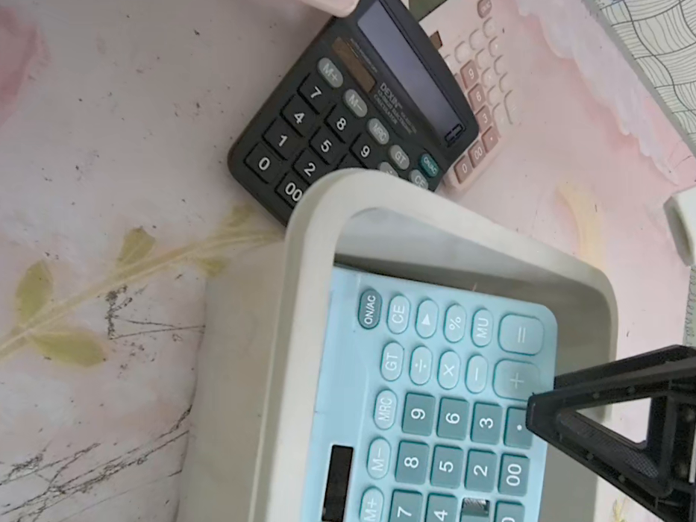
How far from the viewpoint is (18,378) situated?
0.811 feet

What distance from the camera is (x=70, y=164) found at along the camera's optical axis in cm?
26.6

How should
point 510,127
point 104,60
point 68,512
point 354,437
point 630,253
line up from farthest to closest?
point 630,253
point 510,127
point 104,60
point 68,512
point 354,437

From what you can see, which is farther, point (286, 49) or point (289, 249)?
point (286, 49)

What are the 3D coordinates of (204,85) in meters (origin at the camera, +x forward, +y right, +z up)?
(0.304, -0.074, 0.087)

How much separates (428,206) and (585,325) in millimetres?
152

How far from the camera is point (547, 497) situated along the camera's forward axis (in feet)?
0.924

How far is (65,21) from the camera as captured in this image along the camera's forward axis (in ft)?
0.886

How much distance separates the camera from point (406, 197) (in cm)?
19.0

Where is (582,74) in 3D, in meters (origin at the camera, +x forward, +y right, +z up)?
(0.535, 0.258, 0.190)

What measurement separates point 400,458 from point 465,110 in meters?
0.241

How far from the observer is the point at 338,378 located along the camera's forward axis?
0.228 metres

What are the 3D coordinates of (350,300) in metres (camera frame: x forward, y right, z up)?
(0.233, 0.003, -0.018)

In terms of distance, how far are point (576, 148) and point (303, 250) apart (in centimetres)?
45.9

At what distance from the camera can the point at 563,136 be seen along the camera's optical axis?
1.671 feet

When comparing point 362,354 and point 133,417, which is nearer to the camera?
point 362,354

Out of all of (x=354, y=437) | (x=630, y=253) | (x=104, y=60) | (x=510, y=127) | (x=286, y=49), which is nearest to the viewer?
(x=354, y=437)

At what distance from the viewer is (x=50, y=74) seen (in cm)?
26.5

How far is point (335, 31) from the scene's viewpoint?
1.066ft

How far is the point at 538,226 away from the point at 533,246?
267 millimetres

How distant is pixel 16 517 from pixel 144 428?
5.8 cm

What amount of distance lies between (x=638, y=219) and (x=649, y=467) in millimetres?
505

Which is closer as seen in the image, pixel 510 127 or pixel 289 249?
pixel 289 249
